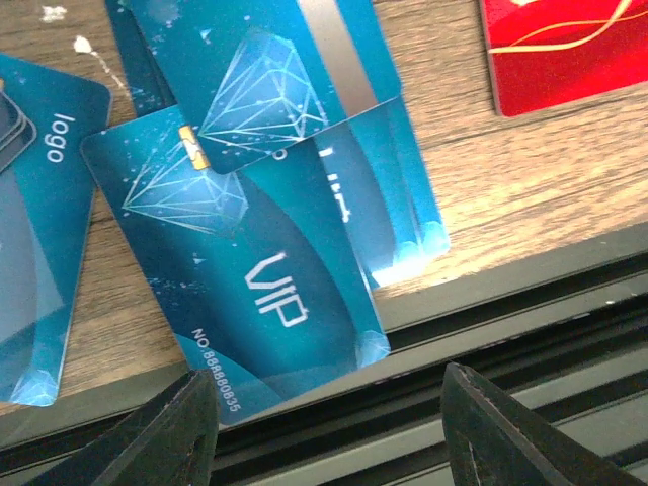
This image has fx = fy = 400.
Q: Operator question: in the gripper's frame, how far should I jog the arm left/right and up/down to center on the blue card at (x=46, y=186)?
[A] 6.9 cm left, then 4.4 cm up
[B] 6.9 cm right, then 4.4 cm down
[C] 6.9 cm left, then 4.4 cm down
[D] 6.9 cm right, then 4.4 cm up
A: [A]
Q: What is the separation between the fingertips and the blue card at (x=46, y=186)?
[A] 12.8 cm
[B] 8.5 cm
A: [B]
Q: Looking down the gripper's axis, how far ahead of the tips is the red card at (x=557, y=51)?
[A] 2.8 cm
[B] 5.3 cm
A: [B]
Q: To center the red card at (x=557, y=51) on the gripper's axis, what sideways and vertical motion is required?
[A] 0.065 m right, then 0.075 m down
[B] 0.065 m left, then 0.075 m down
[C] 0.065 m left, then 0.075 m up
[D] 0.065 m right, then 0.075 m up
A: [D]
